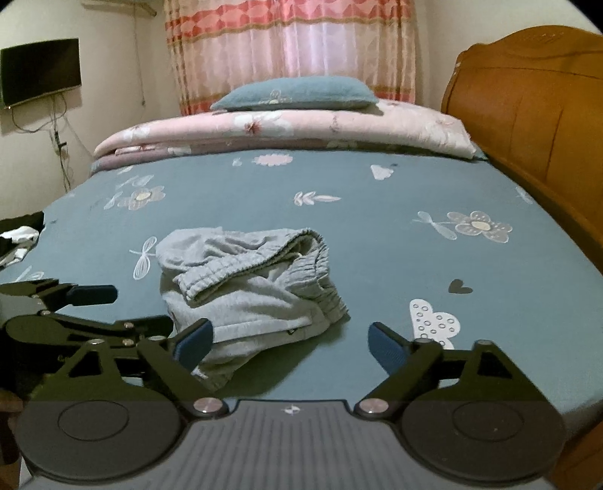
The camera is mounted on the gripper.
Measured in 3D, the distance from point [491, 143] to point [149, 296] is 129.1 centimeters.
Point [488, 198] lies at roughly 63.6 centimeters from the camera.
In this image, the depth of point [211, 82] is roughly 226.0 centimeters.
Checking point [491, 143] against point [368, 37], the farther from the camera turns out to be point [368, 37].
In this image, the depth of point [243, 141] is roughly 109.7 centimeters.
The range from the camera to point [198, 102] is 239.6 centimeters.
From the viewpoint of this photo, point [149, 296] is 41.0 centimeters away.
